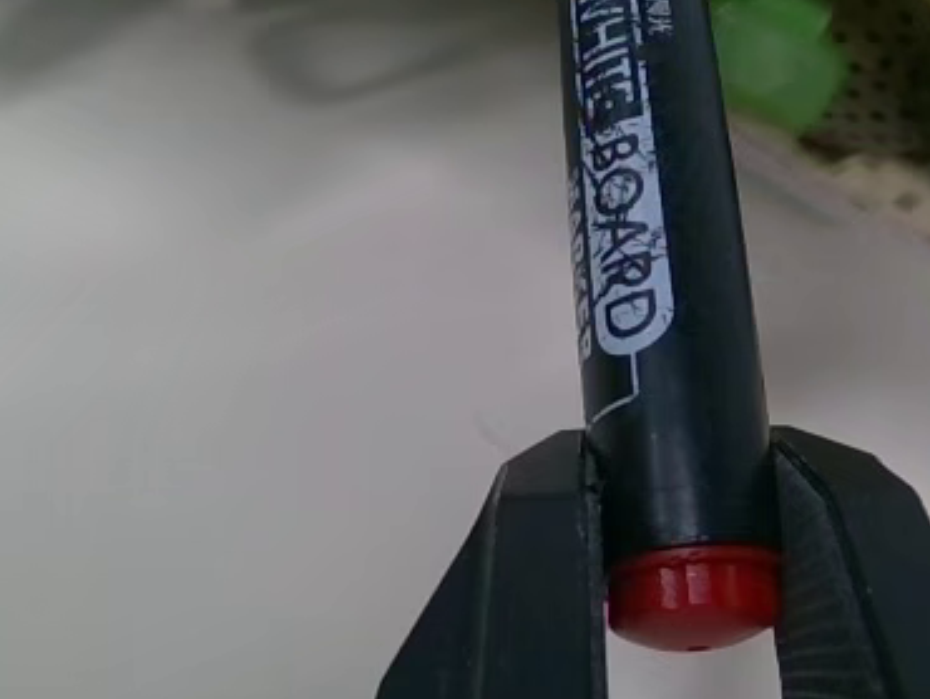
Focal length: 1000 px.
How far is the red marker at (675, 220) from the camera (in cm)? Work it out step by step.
Physical size ≈ 1.8 cm
Edges: (572, 233), (740, 213)
Size in pixels = sqrt((740 - 572)^2 + (233 - 213)^2) = 169 px
Distance from the camera = focal length * physical size / size in pixels = 1000 * 1.8 / 169 = 10.7 cm
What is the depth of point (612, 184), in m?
0.103
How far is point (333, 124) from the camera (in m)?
0.197
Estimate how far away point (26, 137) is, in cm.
17.2
